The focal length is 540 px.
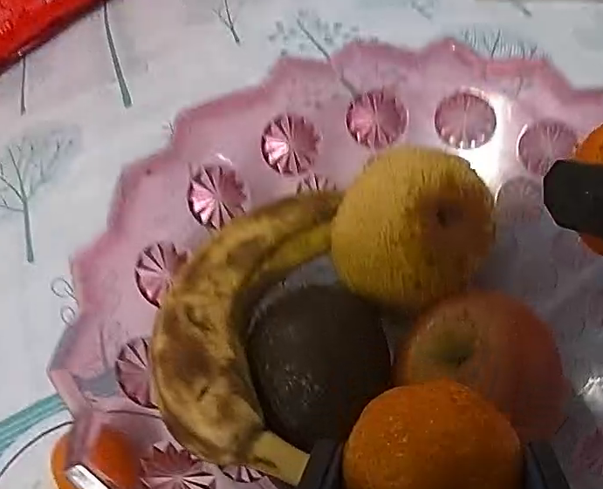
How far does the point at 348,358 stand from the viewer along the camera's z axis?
184mm

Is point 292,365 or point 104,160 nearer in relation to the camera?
point 292,365

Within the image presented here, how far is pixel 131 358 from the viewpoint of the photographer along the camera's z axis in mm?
200

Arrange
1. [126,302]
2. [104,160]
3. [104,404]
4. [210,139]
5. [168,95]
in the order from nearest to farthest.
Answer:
1. [104,404]
2. [126,302]
3. [210,139]
4. [104,160]
5. [168,95]

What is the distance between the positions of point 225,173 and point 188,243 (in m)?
0.037

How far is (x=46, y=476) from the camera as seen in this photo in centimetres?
23.1

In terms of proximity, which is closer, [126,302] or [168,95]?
[126,302]

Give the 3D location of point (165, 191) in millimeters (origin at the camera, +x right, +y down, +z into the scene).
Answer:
(-61, -24, 232)

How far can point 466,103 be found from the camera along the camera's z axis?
0.251 metres

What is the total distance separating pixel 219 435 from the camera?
158 mm

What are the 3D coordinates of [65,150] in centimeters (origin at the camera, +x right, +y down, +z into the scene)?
(-16.8, -6.9, 35.0)

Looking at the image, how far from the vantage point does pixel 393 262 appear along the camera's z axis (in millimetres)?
195

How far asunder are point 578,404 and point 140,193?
0.209 meters

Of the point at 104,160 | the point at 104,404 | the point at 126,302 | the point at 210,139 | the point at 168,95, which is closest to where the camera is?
the point at 104,404

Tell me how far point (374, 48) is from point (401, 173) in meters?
0.087

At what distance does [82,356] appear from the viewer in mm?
186

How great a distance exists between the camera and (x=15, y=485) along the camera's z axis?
23.0 cm

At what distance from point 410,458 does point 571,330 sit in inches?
6.38

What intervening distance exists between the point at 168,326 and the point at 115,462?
51 mm

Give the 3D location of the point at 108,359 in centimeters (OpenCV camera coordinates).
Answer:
(-7.5, 4.1, 19.4)

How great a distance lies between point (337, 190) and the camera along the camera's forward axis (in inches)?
9.53

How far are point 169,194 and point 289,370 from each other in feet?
0.328
